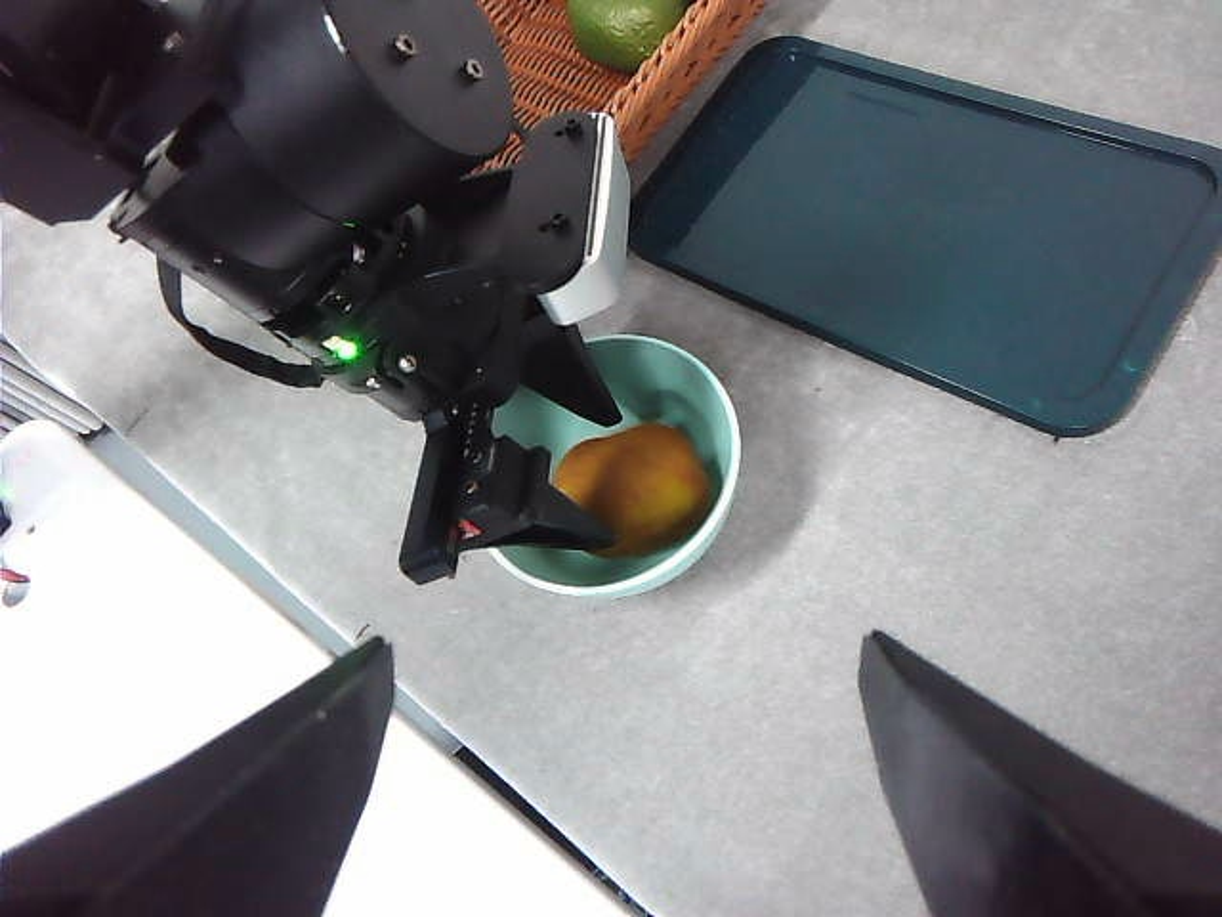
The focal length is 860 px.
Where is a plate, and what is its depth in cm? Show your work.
Location: (925, 228)
Edges: (700, 112), (1184, 312)
Span in the image = sqrt((1184 - 700)^2 + (312 - 112)^2) = 524 px
Real span ≈ 27.0 cm
Depth = focal length * real span / span in the image = 860 * 27.0 / 524 = 44.3 cm
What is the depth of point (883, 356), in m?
0.400
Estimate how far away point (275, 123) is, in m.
0.197
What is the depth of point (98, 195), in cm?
21.5
